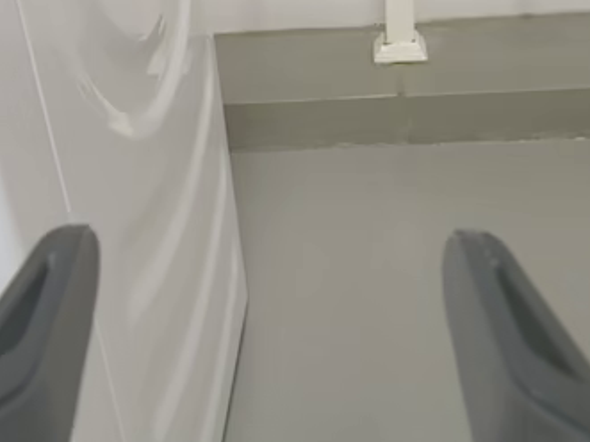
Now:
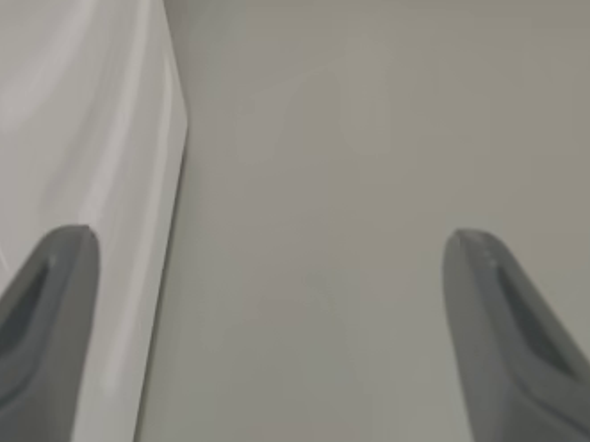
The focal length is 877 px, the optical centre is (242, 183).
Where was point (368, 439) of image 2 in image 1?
out of view
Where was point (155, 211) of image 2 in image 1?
[222, 378]
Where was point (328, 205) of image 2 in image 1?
[373, 381]
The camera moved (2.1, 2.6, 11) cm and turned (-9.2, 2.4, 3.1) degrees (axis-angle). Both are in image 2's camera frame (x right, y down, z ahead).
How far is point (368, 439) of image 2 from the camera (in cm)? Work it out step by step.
Match in image 1: out of view, so can't triangulate
Estimated depth ≈ 52.7 cm
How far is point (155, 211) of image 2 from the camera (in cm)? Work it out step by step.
Match in image 1: (222, 378)
Lens distortion: small
With the camera's turn undone = (222, 378) rotated by (9.2, -2.4, -3.1) degrees = (193, 236)
Disparity in x = 193 - 155 = 38 px
Pixels from centre = 193 - 242 = -49 px
Depth = (focal length · move right - pixels from centre · move ahead) / disparity = (877 · 2.1 - (-49) · 11) / 38 = (1841.7 - (-539)) / 38 = 2380.7 / 38 = 62.6 cm
